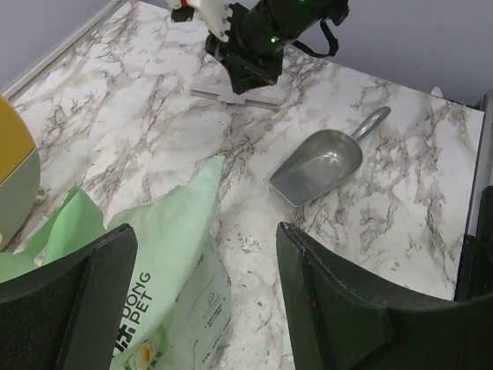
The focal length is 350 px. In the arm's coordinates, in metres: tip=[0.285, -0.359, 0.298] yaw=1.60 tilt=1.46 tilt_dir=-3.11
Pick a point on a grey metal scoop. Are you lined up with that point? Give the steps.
Grey metal scoop: pixel (329, 156)
Spot straight below the gripper: (213, 327)
Offset right in the picture ≈ 0.171 m
Offset up in the picture ≈ 0.255 m
Picture right, in the arm's axes = (cos(yaw), sin(yaw)) = (cos(1.60), sin(1.60)) = (-0.029, 1.000)
Picture up, in the arm's axes = (-sin(yaw), cos(yaw)) = (-1.000, -0.029)
Move = offset right × picture right + offset up × picture up = 0.171 × (-0.029, 1.000) + 0.255 × (-1.000, -0.029) = (-0.260, 0.164) m
New position = tip + move = (0.285, -0.359) + (-0.260, 0.164) = (0.025, -0.195) m
Length of the move = √((-0.260)² + 0.164²) = 0.307 m
Lined up (within 0.02 m)? 0.307 ≥ 0.02, so no
